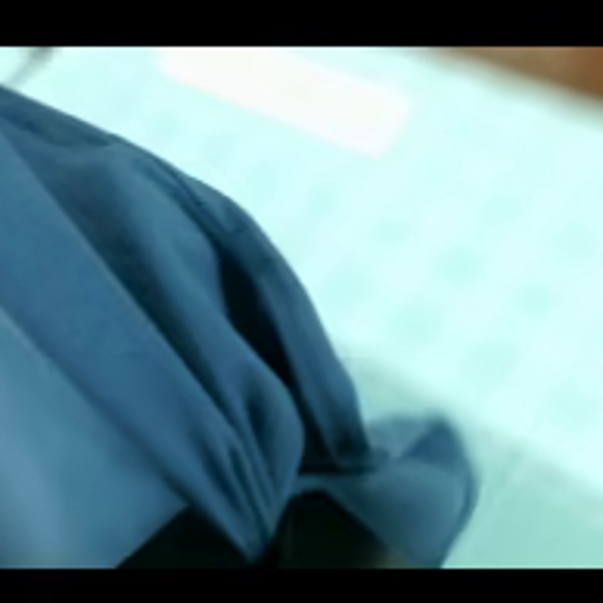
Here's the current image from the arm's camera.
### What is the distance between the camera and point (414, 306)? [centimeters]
69.9

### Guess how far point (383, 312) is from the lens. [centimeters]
70.1

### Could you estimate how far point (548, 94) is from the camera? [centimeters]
77.5

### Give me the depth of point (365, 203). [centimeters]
75.9

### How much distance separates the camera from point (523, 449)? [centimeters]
61.9

